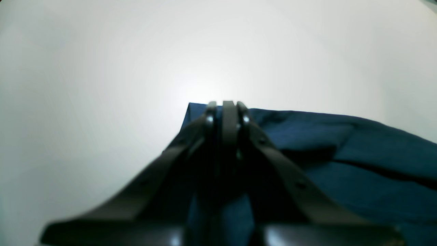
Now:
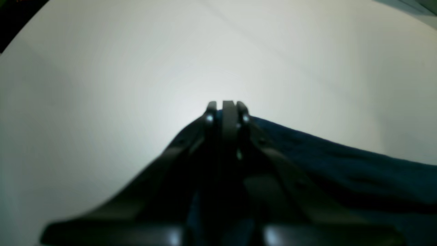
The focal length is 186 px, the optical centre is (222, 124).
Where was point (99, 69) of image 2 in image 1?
[86, 11]
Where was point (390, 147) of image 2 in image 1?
[390, 116]
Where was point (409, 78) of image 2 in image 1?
[417, 52]
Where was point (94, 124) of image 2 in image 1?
[79, 68]
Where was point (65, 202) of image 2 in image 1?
[44, 143]
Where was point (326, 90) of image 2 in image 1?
[332, 55]
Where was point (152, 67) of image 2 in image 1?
[146, 14]
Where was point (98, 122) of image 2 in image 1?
[84, 66]
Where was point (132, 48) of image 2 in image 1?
out of view
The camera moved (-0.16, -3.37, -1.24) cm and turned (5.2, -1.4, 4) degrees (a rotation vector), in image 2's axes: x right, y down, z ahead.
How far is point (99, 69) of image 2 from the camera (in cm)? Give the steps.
In image 1: (86, 11)
Lens distortion: small
Without the rotation = (86, 11) rotated by (-5.2, 1.4, -4) degrees = (92, 43)
Disparity in y = 43 - 69 = -26 px
Pixels from centre = 43 - 124 = -81 px
Depth = (focal length · move down - pixels from centre · move ahead) / disparity = (186 · (-3.37) - (-81) · (-1.24)) / (-26) = (-626.82 - 100.44) / (-26) = -727.26 / (-26) = 28.0 cm
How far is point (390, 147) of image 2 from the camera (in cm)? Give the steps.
In image 1: (390, 116)
Lens distortion: small
Without the rotation = (390, 116) rotated by (-5.2, 1.4, -4) degrees = (398, 121)
Disparity in y = 121 - 147 = -26 px
Pixels from centre = 121 - 124 = -3 px
Depth = (focal length · move down - pixels from centre · move ahead) / disparity = (186 · (-3.37) - (-3) · (-1.24)) / (-26) = (-626.82 - 3.72) / (-26) = -630.54 / (-26) = 24.3 cm
